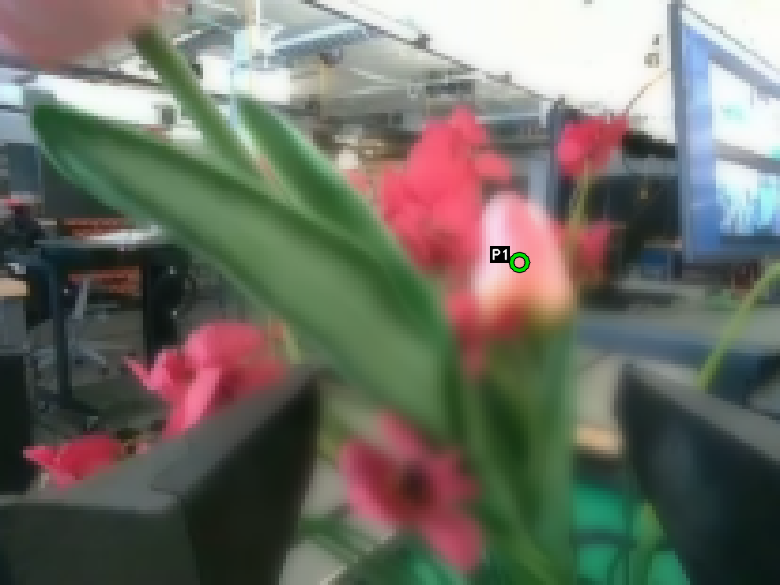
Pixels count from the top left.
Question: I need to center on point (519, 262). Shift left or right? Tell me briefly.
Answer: Should be right.

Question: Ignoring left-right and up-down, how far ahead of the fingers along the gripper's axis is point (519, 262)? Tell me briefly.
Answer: Around 5.3 cm to go.

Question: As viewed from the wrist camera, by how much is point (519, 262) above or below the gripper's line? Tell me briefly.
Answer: Offset is 1.2 cm up.

